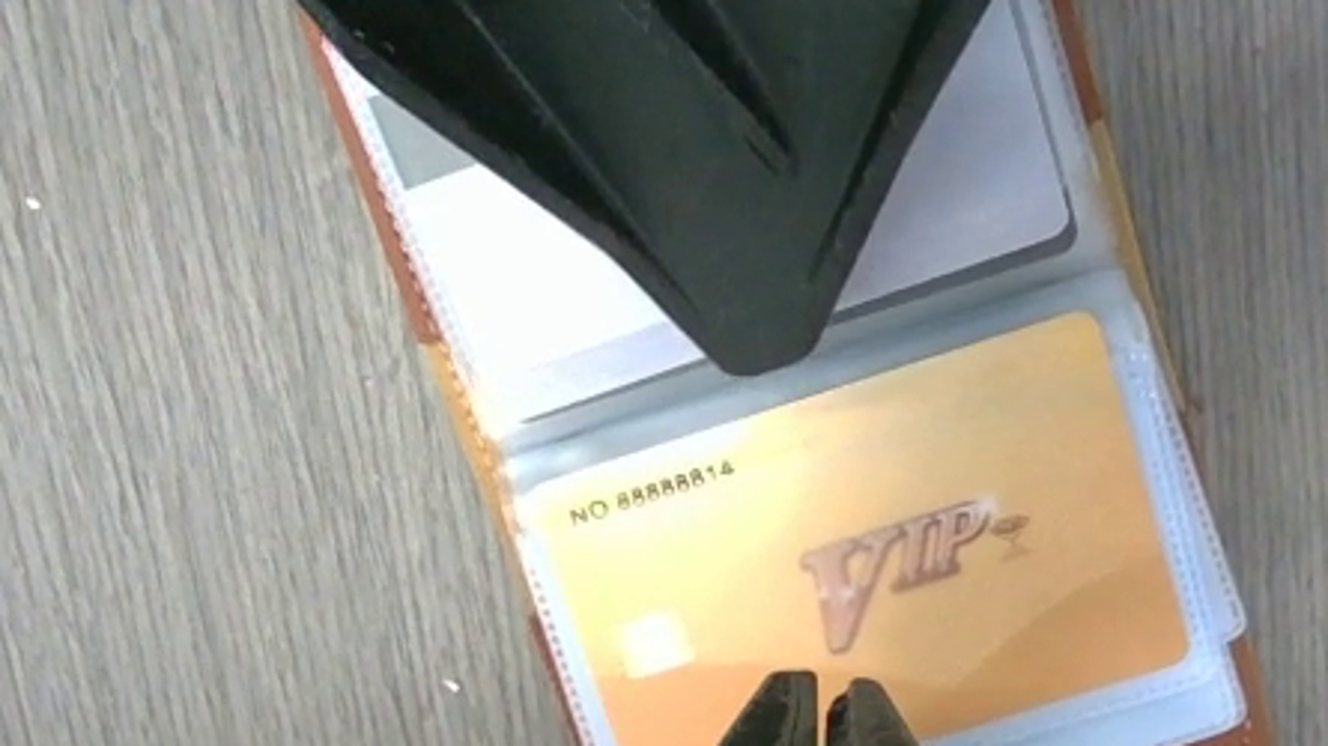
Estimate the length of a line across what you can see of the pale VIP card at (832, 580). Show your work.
True span ~ 8.7 cm
Edges: (581, 661), (1147, 481)
Span in the image = sqrt((1147 - 581)**2 + (661 - 481)**2) = 594 px
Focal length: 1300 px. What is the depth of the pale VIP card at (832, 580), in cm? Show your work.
Depth = focal length * true span / span in the image = 1300 * 8.7 / 594 = 19.0 cm
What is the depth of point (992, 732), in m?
0.192
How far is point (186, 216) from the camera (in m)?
0.187
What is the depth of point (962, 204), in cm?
17.8
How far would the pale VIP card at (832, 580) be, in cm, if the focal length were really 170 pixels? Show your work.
Depth = focal length * true span / span in the image = 170 * 8.7 / 594 = 2.5 cm
